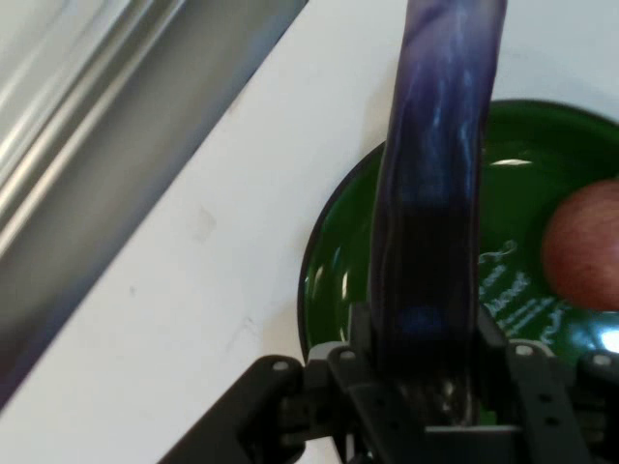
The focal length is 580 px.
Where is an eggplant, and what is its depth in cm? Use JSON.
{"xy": [422, 285], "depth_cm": 15.8}
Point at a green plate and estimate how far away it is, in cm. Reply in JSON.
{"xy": [546, 149], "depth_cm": 33.2}
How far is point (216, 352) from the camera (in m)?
0.389
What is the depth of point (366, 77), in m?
0.376
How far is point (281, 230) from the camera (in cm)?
38.2
